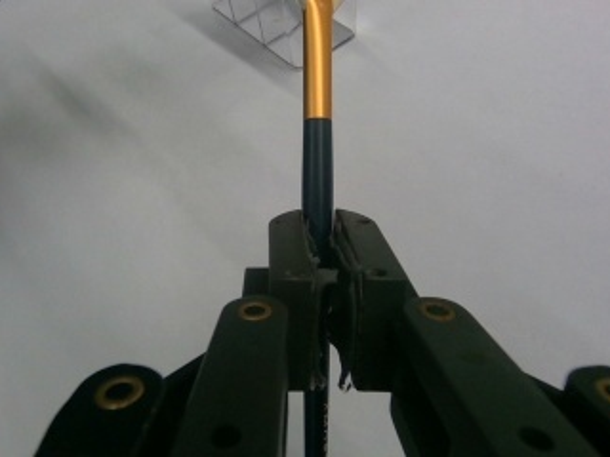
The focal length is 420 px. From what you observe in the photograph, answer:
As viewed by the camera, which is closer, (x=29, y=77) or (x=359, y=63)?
(x=359, y=63)

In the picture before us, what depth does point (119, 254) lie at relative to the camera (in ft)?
0.80

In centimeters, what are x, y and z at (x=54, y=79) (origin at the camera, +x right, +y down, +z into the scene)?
(-20.9, -12.5, 33.1)

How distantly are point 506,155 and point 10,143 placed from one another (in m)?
0.34

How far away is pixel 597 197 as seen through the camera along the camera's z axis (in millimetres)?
231

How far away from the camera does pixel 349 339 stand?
81 mm

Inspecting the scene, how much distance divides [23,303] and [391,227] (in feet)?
0.71

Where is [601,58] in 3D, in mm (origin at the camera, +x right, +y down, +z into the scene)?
(193, -112, 281)

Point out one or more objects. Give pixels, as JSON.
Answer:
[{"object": "stick", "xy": [315, 86]}]

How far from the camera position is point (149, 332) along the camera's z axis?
0.22 meters

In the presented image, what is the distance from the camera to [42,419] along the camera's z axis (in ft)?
0.65

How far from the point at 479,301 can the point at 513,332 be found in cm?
2.0

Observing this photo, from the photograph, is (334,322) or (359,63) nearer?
(334,322)

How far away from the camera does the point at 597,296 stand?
0.20 metres

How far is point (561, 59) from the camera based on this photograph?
0.935 ft

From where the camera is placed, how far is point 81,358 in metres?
0.21

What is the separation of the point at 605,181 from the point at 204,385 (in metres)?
0.26

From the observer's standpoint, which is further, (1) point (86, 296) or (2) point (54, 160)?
(2) point (54, 160)
